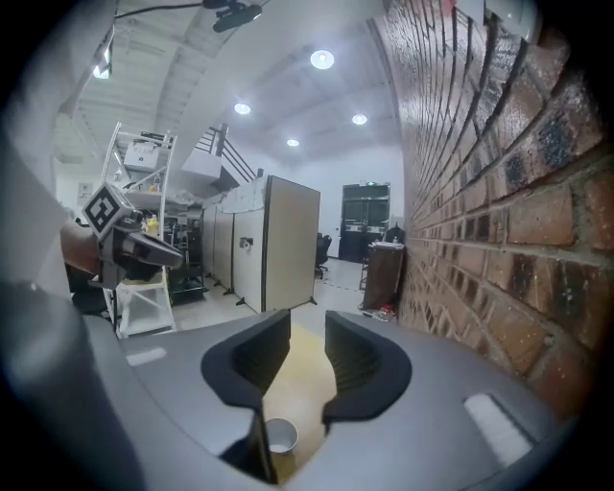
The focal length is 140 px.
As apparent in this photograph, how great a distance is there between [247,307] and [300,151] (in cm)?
660.5

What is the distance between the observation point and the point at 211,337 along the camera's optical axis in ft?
0.175

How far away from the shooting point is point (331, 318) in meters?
0.093

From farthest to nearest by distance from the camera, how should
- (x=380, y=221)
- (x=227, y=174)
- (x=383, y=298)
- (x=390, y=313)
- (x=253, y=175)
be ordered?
1. (x=380, y=221)
2. (x=253, y=175)
3. (x=227, y=174)
4. (x=383, y=298)
5. (x=390, y=313)

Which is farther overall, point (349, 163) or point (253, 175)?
point (349, 163)

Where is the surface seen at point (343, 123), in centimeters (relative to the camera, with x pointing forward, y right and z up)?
(458.4, 142.1, 447.7)

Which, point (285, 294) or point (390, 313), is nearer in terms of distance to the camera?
point (390, 313)

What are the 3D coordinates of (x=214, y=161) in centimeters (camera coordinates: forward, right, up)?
(326.0, -251.9, 212.4)

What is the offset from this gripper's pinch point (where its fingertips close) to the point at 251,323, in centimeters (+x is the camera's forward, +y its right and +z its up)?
(-3.2, -2.5, 0.4)

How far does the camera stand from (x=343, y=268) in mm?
4613

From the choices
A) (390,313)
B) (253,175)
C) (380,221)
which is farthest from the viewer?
(380,221)

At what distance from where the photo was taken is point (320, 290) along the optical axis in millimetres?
2871

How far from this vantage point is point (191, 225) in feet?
11.833

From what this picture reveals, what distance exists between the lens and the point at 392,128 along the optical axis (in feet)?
14.022

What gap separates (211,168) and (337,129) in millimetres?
4972

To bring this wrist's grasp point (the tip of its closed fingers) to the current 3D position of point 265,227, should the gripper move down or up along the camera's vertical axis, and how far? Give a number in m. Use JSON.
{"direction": "up", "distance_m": 0.192}

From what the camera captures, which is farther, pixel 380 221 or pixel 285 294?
pixel 380 221

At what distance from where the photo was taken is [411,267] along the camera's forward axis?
1.175 meters

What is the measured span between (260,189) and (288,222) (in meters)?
0.551

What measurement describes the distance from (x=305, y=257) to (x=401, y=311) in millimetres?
1411

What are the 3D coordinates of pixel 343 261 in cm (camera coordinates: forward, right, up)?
(564.8, 148.1, -87.7)

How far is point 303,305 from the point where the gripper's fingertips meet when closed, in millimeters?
2327

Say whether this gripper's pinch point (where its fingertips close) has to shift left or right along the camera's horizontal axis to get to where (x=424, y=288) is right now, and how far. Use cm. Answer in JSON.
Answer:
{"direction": "right", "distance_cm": 56.3}

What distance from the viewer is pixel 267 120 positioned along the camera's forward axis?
447.8cm

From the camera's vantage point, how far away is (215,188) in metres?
3.976

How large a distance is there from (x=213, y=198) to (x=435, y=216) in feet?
11.798

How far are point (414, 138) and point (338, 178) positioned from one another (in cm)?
495.6
